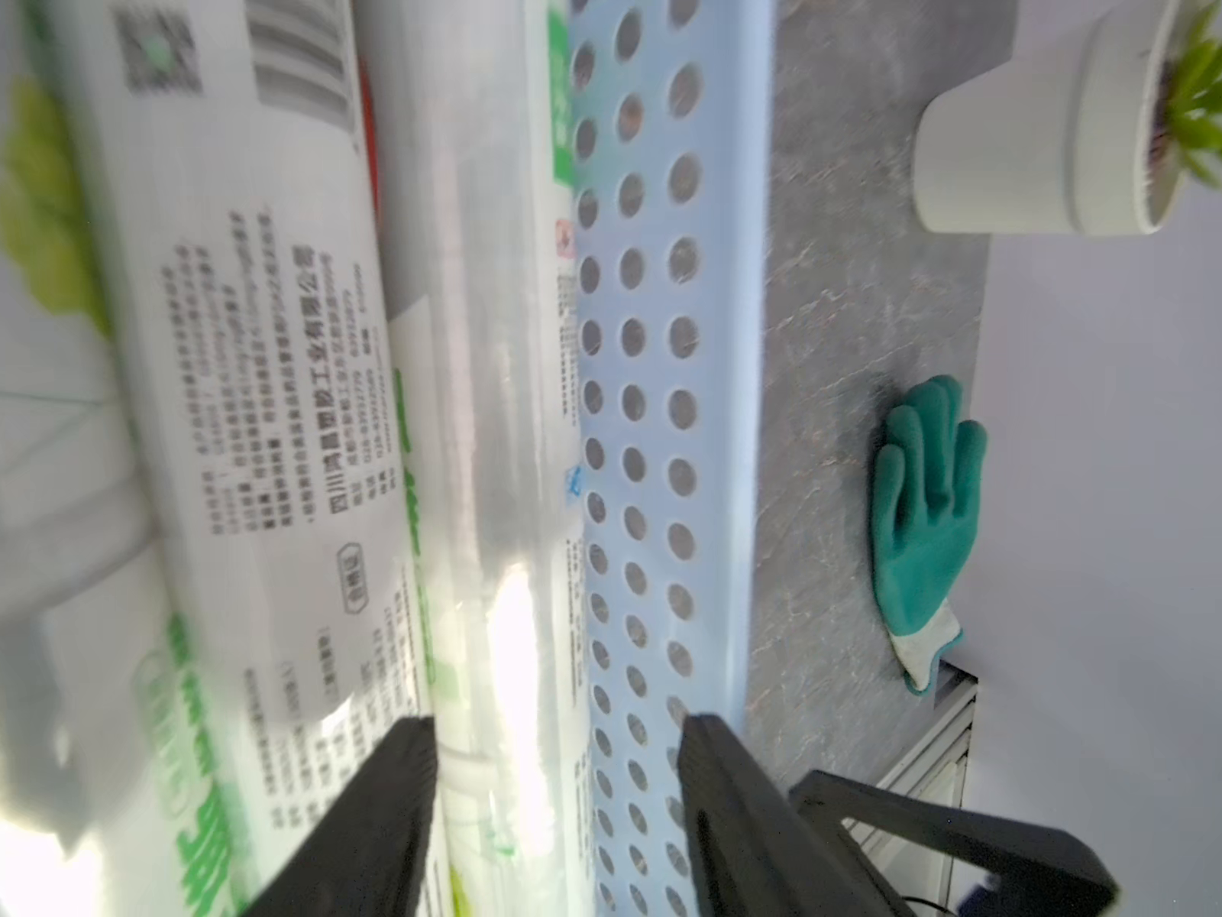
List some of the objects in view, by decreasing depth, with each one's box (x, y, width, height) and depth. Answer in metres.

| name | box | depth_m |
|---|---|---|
| green glove | [871, 376, 117, 318] | 0.311 |
| white plant pot | [913, 0, 288, 235] | 0.221 |
| light blue perforated basket | [571, 0, 203, 915] | 0.103 |

